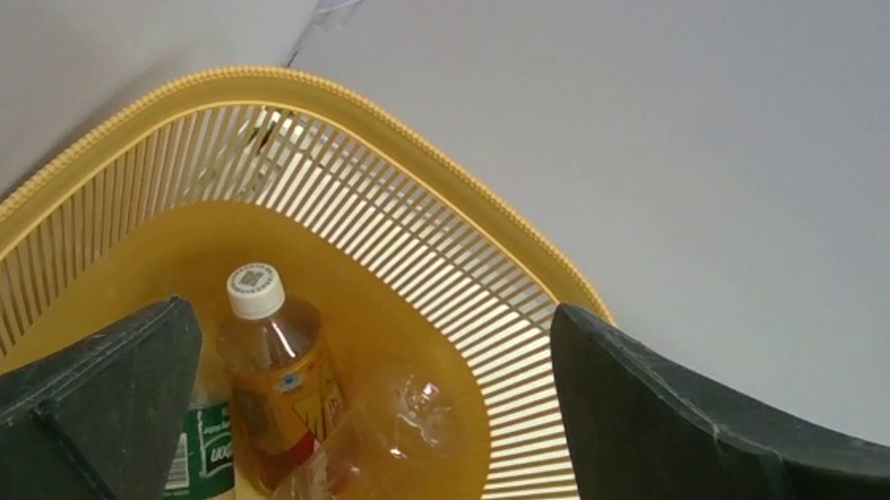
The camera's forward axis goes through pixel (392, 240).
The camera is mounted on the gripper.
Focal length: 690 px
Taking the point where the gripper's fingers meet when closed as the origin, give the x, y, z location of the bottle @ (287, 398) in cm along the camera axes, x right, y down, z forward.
(-5.7, 7.7, 25.5)
